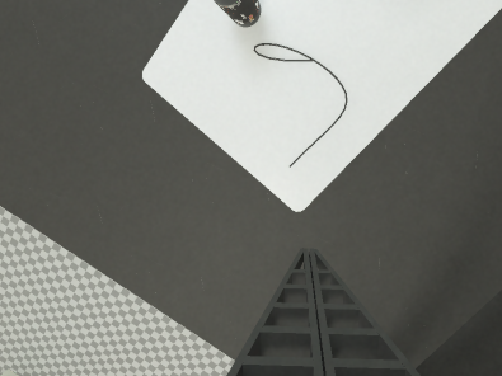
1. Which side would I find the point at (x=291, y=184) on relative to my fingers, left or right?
Left
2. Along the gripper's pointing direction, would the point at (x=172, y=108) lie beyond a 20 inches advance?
No
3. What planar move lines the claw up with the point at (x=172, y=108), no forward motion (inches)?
8.6 inches left; 3.0 inches up
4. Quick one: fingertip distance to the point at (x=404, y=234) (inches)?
14.2 inches
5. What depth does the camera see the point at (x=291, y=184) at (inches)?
17.6 inches
